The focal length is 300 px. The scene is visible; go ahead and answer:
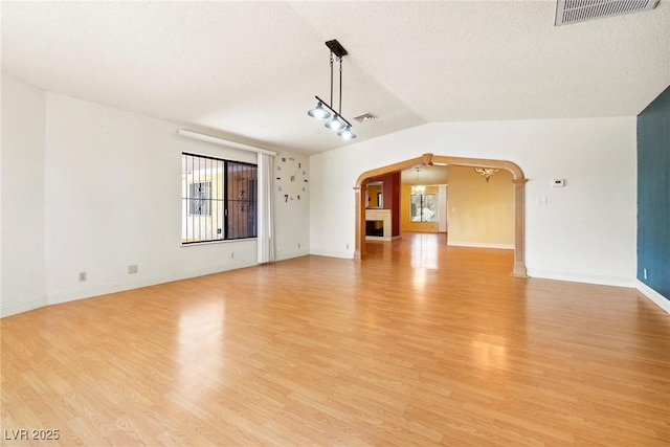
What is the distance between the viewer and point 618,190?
4.78 m

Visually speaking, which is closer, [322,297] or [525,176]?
[322,297]

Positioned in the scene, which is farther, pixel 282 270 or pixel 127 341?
pixel 282 270

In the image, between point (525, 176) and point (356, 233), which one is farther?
point (356, 233)

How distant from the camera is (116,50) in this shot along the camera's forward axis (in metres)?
2.92

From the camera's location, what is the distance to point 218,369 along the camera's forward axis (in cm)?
224

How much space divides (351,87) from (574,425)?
4.06m

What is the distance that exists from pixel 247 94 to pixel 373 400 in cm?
394

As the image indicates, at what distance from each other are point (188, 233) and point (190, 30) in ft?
12.5

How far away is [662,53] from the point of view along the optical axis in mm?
2889

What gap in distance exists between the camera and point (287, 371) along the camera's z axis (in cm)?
223

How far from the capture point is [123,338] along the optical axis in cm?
279

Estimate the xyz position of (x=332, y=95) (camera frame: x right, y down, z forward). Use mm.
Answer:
(-38, -1846, 4309)

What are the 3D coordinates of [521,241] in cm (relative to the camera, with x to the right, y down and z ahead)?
(342, 33, 546)

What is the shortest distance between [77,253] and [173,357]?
275 cm

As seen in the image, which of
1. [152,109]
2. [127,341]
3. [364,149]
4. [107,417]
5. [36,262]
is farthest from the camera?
[364,149]

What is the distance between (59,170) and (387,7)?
171 inches

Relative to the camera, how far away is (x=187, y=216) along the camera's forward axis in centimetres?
561

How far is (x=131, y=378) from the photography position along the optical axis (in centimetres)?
211

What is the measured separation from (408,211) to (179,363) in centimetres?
1525

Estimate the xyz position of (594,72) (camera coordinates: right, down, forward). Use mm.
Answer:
(2916, -1696, 3355)

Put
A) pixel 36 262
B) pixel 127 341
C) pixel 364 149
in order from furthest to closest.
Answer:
pixel 364 149 > pixel 36 262 > pixel 127 341

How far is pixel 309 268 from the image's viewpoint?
6312 millimetres
